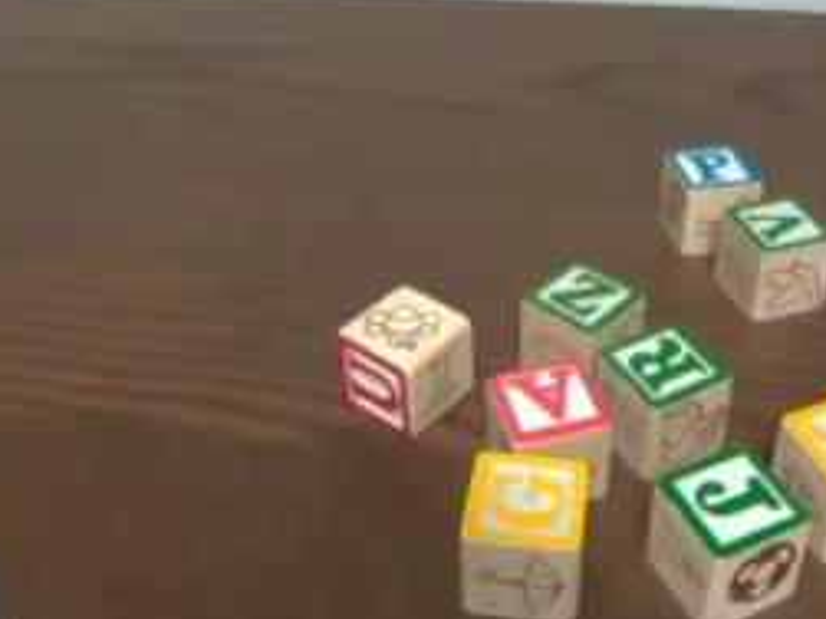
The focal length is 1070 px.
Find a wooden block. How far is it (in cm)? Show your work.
Pixel: (728, 515)
Endpoints: (692, 461), (765, 608)
Apparent size = √((765 − 692)² + (608 − 461)²) = 164 px
True size ≈ 4.1 cm
Distance = focal length × true size / apparent size = 1070 × 4.1 / 164 = 26.8 cm
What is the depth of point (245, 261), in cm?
40.4
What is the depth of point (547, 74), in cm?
52.9
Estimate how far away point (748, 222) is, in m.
0.372
